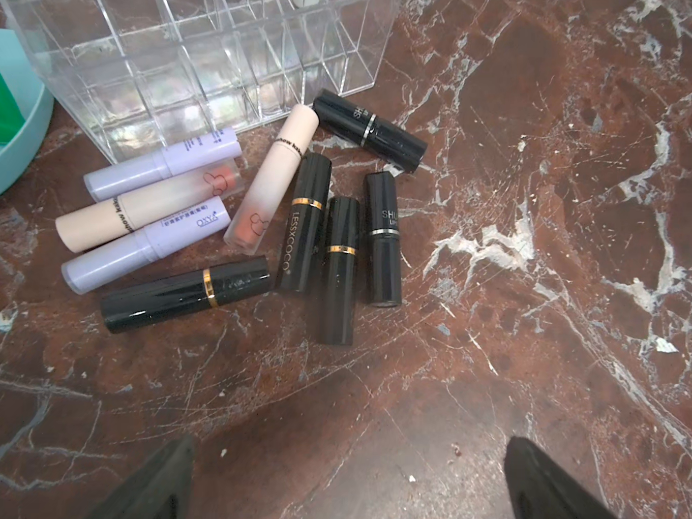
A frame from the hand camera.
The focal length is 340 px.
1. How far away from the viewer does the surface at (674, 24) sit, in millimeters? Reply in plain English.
From the viewpoint of this photo, the surface at (674, 24) is 331 millimeters away.
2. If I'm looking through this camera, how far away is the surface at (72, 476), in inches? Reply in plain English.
The range from the camera to the surface at (72, 476) is 6.1 inches.
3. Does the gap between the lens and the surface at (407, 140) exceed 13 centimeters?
yes
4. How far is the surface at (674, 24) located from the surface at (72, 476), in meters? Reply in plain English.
A string stretched from the surface at (674, 24) to the surface at (72, 476) would measure 0.566 meters.
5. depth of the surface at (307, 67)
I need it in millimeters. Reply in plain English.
The estimated depth of the surface at (307, 67) from the camera is 208 millimeters.
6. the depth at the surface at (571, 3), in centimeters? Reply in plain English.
The estimated depth of the surface at (571, 3) from the camera is 31.2 centimeters.
